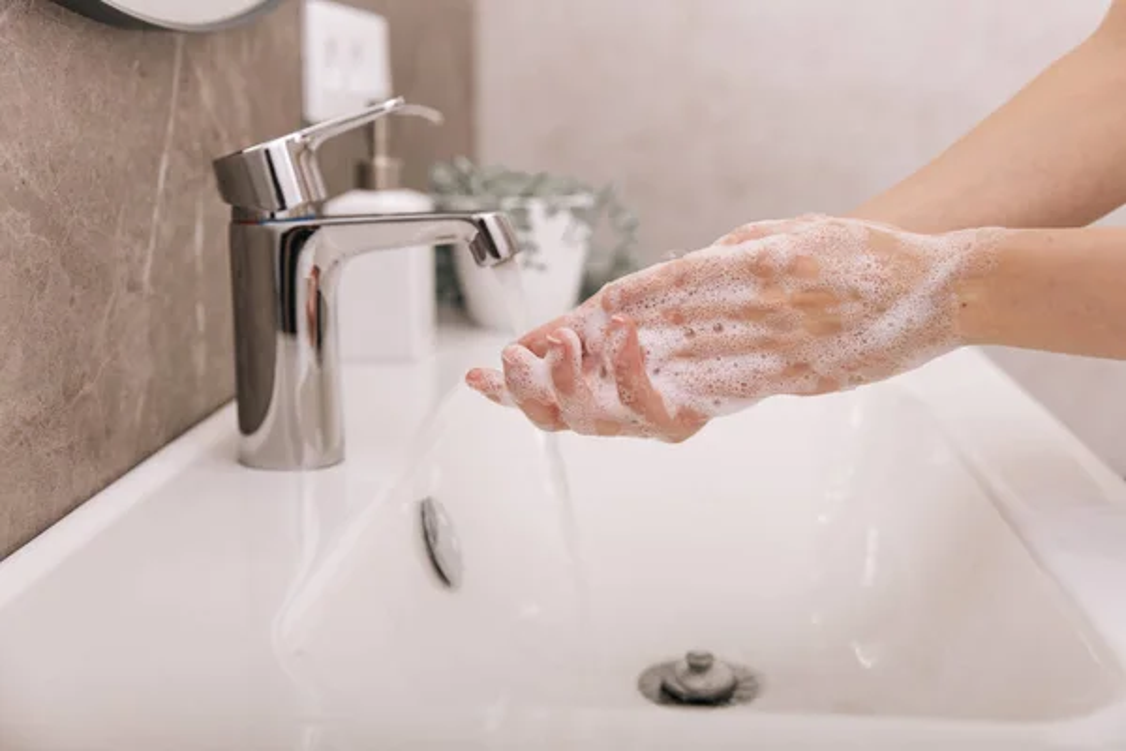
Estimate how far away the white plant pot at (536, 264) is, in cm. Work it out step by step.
Edge pixels: (453, 253), (588, 253)
True span ≈ 12.0 cm
Span in the image = 588 − 453 = 135 px
Focal length ≈ 1190 px
Distance from the camera = focal length × true span / span in the image = 1190 × 12.0 / 135 = 105.8 cm
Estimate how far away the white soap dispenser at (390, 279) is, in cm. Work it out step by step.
Edge pixels: (379, 186), (385, 361)
True span ≈ 13.0 cm
Span in the image = √((385 − 379)² + (361 − 186)²) = 175 px
Distance from the camera = focal length × true span / span in the image = 1190 × 13.0 / 175 = 88.4 cm
